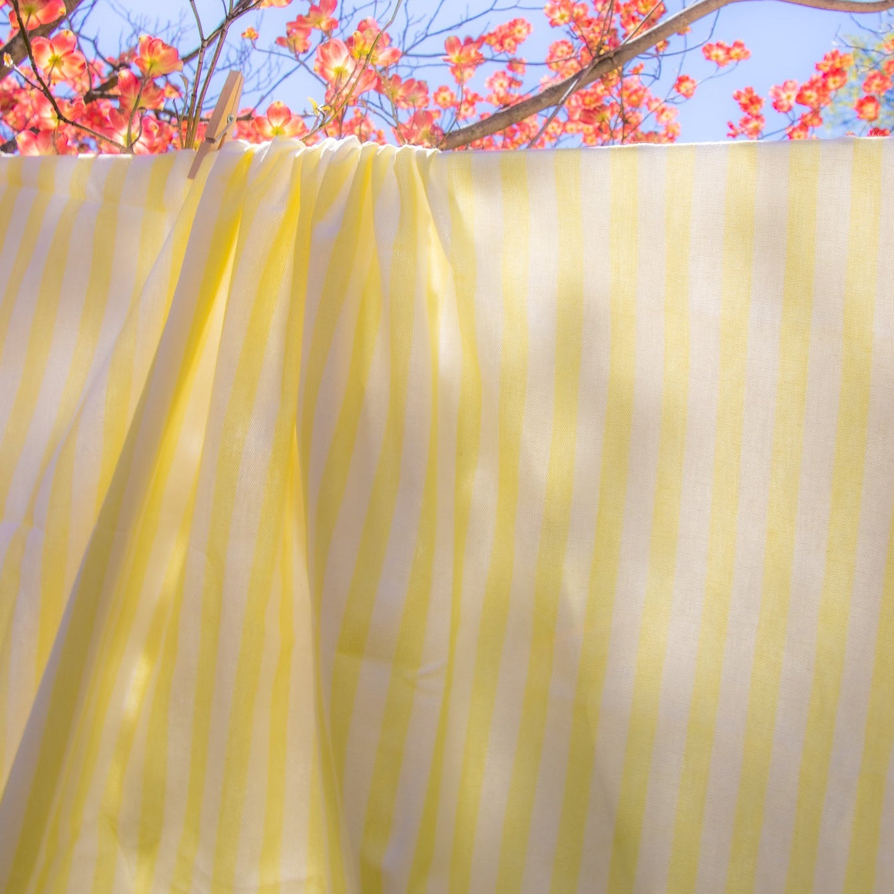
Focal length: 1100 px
What is the depth value of the wooden clothespin (inches)? Round it. 28
Checking: how far is the surface at 534,674 from my camera right now (inches)? Round it. 25
How much distance separates the camera from the surface at 664,218 (inches)? Round it. 25
I want to know how far the wooden clothespin at 220,119 is from the surface at 150,324. Give it in inches. Round it. 6
How far is the surface at 422,437 from me, looking through this camera (inches)? Round it. 26
please estimate depth for the surface at 150,324
Give it in inches. Round it. 28
